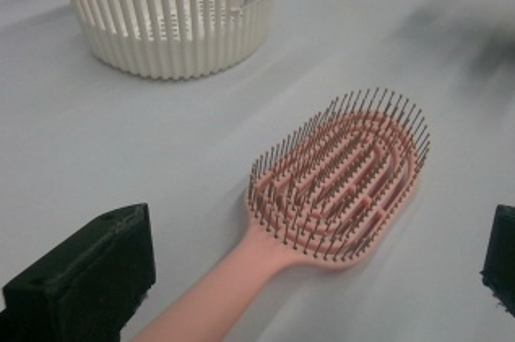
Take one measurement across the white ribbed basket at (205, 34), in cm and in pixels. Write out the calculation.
Physical span ≈ 12.4 cm
Edge pixels: (88, 39), (263, 39)
Span in pixels = 263 - 88 = 175 px
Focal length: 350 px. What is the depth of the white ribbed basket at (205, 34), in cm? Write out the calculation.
Depth = focal length · physical span / span in pixels = 350 · 12.4 / 175 = 24.8 cm
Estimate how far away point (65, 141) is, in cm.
20.3
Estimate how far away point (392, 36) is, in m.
0.329
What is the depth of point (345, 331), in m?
0.160
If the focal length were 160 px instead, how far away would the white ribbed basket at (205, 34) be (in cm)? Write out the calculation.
Depth = focal length · physical span / span in pixels = 160 · 12.4 / 175 = 11.3 cm
